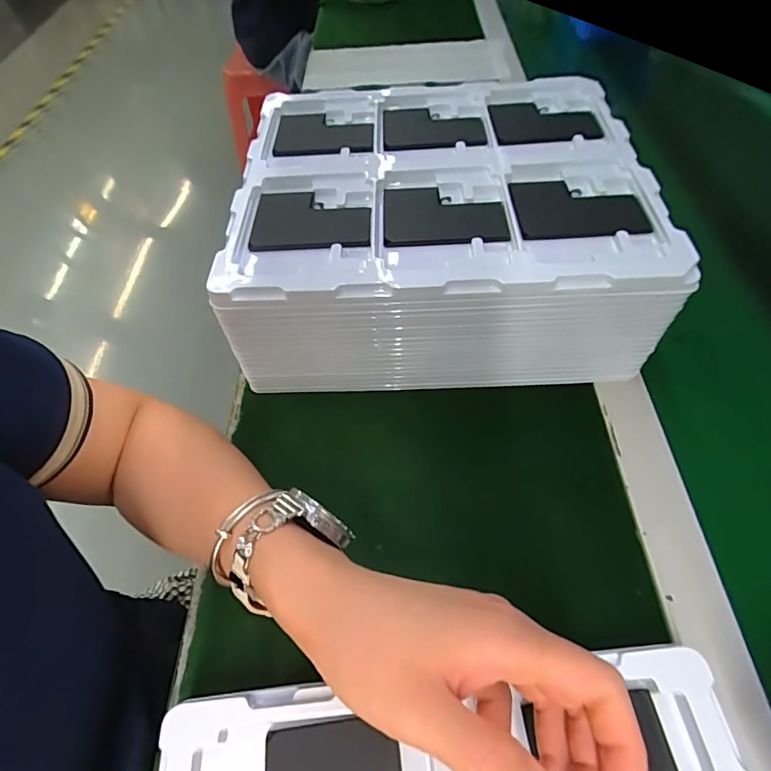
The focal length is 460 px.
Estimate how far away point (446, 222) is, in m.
0.347
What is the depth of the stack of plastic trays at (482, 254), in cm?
42.5
